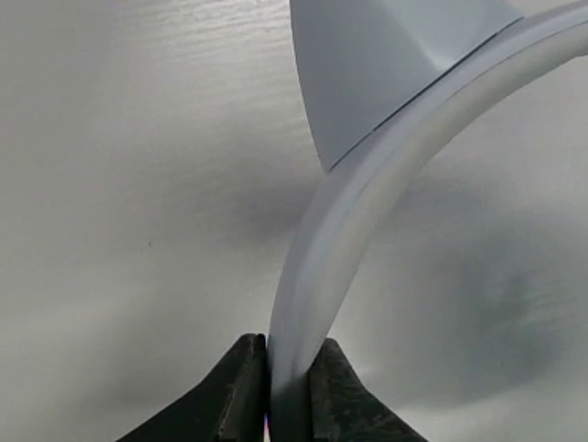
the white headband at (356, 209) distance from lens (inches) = 4.5
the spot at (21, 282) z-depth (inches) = 8.6
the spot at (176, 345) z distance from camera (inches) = 9.1
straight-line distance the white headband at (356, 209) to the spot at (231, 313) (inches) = 5.1
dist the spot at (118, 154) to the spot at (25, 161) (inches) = 1.2
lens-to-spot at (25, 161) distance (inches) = 8.5
